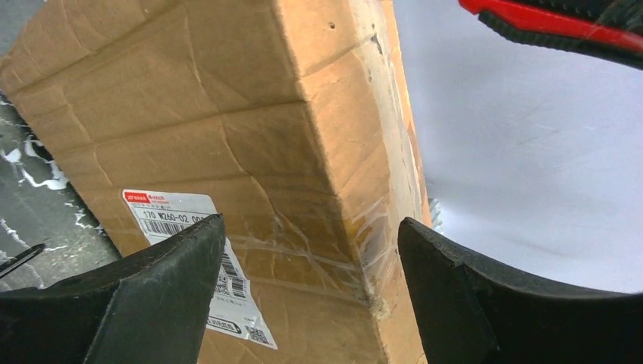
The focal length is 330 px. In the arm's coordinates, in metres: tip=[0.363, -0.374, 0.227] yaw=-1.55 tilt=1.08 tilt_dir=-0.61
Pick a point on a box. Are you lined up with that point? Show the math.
Box: at (227, 114)
Where the gripper would land if lowered straight down: (310, 224)
Offset right in the picture ≈ -0.035 m
Offset up in the picture ≈ 0.047 m
Picture right, in the arm's axes = (cos(yaw), sin(yaw)) = (cos(-1.55), sin(-1.55)) = (0.021, -1.000)
Picture up, in the arm's axes = (-sin(yaw), cos(yaw)) = (1.000, 0.021)
Move = offset right × picture right + offset up × picture up = -0.035 × (0.021, -1.000) + 0.047 × (1.000, 0.021) = (0.046, 0.036) m
Goal = tip + move = (0.363, -0.374) + (0.046, 0.036) = (0.409, -0.338) m
Length of the move = √(0.046² + 0.036²) = 0.058 m
Lined up (within 0.02 m)? 0.058 ≥ 0.02, so no
